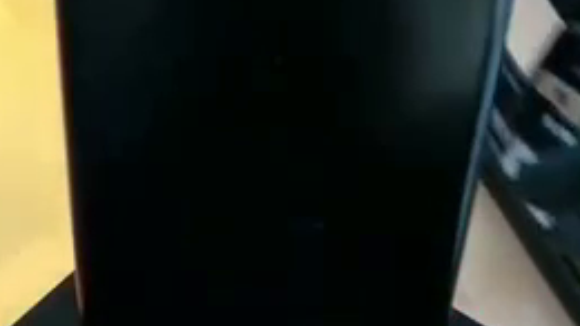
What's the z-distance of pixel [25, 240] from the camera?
about 32.0 cm

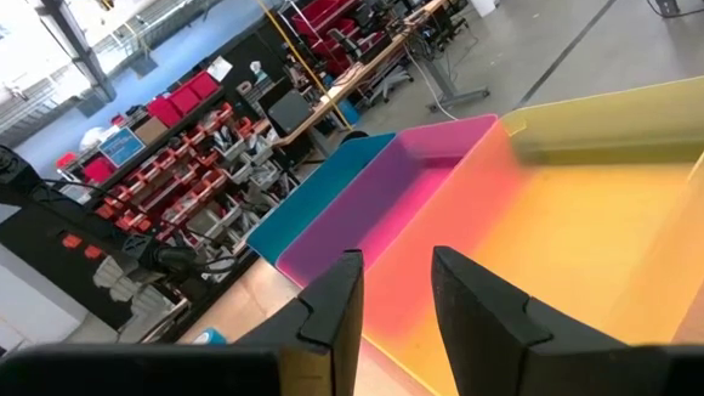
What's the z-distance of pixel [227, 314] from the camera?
about 62.4 cm

